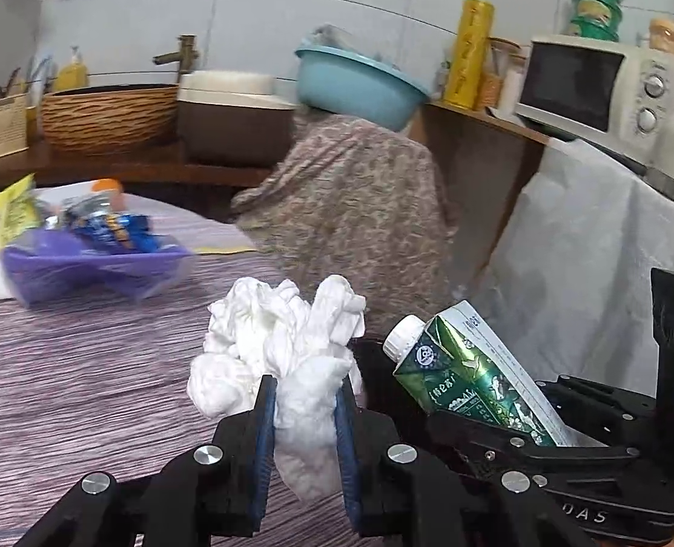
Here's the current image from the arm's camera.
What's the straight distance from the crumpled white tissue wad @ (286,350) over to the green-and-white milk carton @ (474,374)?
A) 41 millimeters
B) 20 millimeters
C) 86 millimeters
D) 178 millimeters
C)
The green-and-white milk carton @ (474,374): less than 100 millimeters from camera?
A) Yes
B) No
B)
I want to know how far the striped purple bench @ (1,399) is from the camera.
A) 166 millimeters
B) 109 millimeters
A)
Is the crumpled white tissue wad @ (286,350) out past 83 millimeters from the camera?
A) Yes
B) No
A)
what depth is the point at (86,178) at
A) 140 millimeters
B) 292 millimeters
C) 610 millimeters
C)
